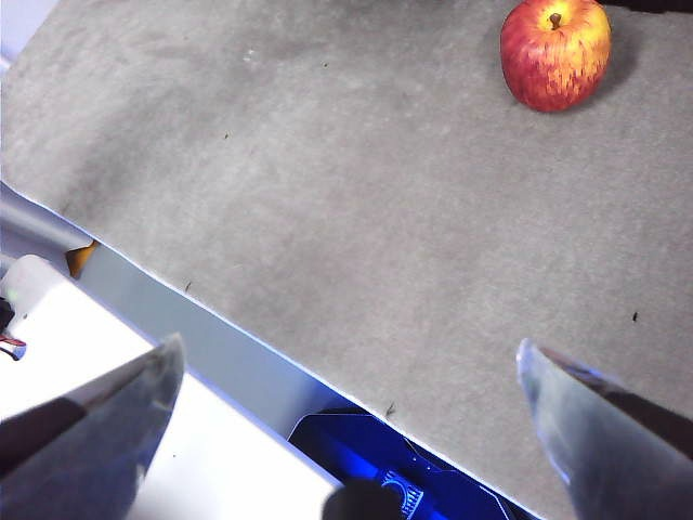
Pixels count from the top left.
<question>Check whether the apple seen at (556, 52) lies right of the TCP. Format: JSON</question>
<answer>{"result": true}</answer>
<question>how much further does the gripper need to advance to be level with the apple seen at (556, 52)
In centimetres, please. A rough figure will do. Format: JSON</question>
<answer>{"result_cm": 22}</answer>
